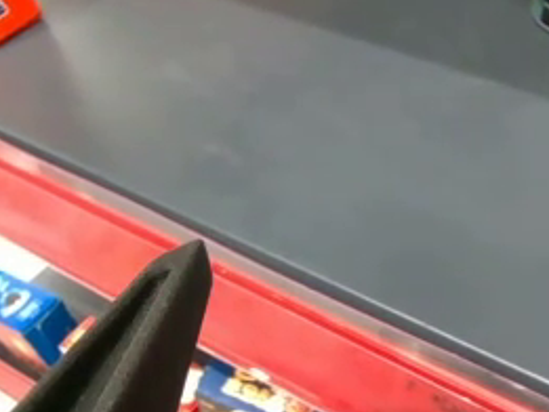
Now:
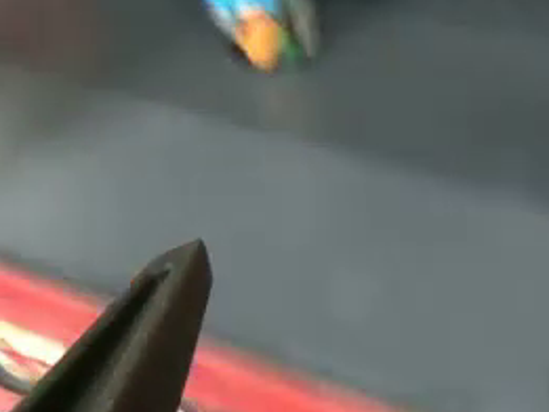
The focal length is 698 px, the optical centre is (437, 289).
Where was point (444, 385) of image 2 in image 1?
out of view
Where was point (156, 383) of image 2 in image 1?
on the gripper
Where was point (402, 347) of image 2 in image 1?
out of view
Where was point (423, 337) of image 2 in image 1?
out of view
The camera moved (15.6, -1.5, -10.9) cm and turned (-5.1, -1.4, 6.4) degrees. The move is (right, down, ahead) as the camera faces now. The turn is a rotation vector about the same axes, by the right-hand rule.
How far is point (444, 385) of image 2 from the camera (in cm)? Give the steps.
Match in image 1: out of view, so can't triangulate
Estimated depth ≈ 31.8 cm
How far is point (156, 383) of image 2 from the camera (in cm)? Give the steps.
Match in image 1: it moves with the camera, so can't triangulate
Estimated depth ≈ 9.8 cm
